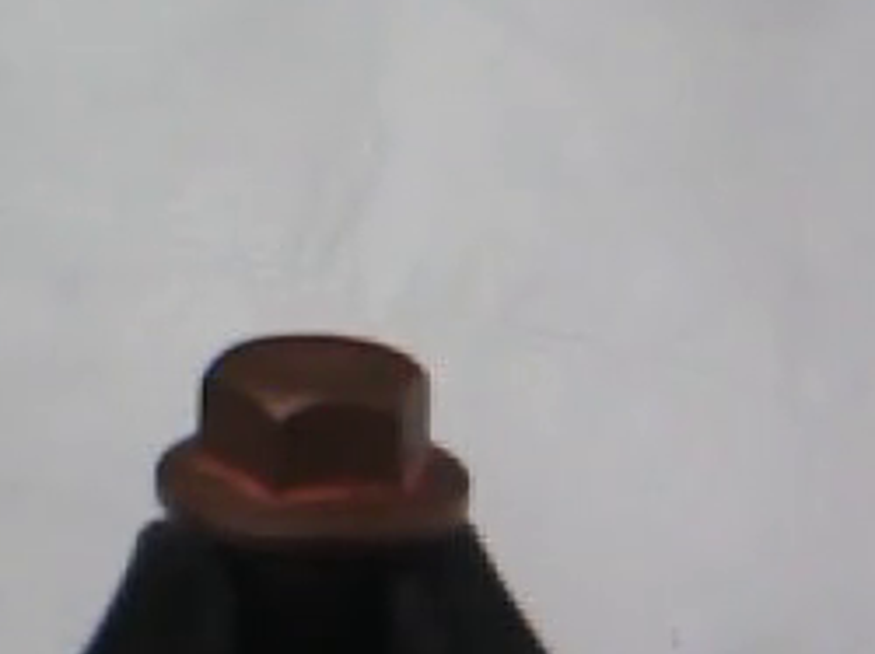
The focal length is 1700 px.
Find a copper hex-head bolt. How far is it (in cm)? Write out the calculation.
Position in the image: (306, 452)
Opposite edges: (183, 440), (432, 440)
Span in pixels = 432 - 183 = 249 px
Real span ≈ 1.6 cm
Depth = focal length × real span / span in pixels = 1700 × 1.6 / 249 = 10.9 cm
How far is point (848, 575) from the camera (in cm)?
43.1
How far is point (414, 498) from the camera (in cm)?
10.5
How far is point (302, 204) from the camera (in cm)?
48.3
